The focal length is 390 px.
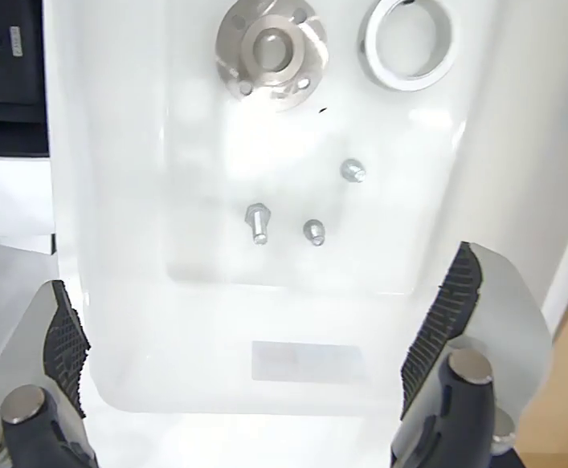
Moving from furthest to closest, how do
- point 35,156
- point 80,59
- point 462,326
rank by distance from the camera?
point 35,156 > point 80,59 > point 462,326

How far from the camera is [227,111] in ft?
0.694

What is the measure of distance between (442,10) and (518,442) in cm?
34.9

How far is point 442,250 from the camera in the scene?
0.836ft

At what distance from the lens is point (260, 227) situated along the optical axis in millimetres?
229

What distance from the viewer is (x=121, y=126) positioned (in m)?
0.209

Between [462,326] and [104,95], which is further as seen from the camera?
[104,95]

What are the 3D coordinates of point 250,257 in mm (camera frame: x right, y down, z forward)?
(-25, 15, 245)

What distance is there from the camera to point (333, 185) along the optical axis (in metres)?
0.231

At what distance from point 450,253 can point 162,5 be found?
8.67 inches

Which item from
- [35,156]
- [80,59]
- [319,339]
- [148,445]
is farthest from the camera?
[35,156]

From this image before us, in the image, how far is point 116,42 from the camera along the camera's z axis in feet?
0.640

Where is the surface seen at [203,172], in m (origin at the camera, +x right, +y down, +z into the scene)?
(-0.049, -0.035, 0.223)

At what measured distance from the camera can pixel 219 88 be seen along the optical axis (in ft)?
0.679

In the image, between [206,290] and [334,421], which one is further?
[334,421]

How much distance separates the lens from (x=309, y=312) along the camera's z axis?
0.264 meters

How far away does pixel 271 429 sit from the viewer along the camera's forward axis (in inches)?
11.99

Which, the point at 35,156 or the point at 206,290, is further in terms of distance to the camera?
the point at 35,156

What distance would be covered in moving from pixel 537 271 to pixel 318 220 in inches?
4.66

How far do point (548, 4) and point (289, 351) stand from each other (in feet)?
0.762

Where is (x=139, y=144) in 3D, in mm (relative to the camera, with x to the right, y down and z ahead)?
(-83, -49, 214)

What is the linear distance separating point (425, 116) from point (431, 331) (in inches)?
6.23

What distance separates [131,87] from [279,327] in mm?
174
